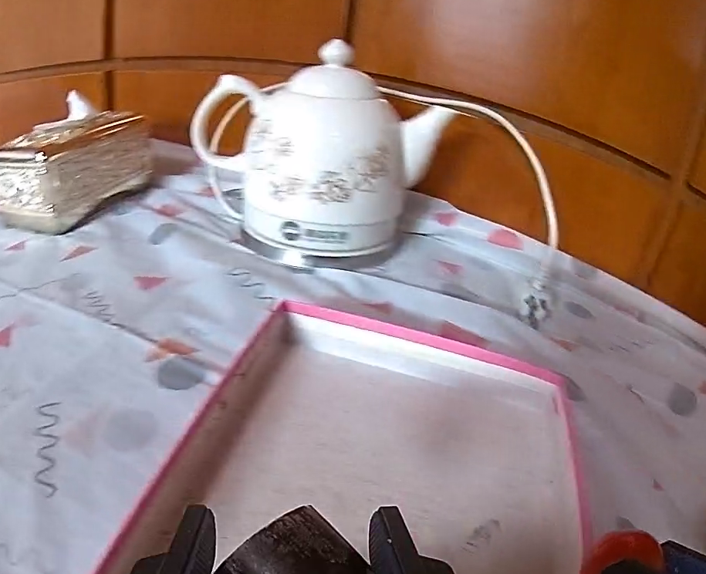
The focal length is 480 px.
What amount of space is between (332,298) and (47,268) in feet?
0.819

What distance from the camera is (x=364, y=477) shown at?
8.50 inches

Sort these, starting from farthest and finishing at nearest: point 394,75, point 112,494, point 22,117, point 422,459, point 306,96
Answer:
point 22,117, point 394,75, point 306,96, point 422,459, point 112,494

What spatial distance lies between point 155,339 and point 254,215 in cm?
16.4

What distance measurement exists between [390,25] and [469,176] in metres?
0.187

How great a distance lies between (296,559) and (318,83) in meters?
0.365

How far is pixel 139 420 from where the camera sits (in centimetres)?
22.5

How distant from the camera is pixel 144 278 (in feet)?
1.157

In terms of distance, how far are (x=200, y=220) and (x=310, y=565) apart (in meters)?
0.417

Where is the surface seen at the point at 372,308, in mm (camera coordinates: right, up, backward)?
(14, -16, -351)

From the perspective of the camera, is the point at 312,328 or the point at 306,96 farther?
the point at 306,96

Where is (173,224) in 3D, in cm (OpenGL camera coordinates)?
(-17.0, 6.5, -43.5)

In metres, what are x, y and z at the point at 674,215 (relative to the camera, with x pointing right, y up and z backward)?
(0.350, 0.098, -0.429)

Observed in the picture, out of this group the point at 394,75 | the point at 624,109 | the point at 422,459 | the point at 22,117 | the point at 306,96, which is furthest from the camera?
the point at 22,117

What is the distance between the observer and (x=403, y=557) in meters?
0.086

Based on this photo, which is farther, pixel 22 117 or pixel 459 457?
pixel 22 117

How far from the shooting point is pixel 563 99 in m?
0.431

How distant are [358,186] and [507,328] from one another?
15.9cm

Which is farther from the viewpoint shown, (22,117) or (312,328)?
(22,117)

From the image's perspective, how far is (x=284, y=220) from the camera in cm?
39.3

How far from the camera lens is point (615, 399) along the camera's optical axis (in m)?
0.308

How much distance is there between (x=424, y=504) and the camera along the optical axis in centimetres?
20.6

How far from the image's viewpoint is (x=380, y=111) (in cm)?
38.2
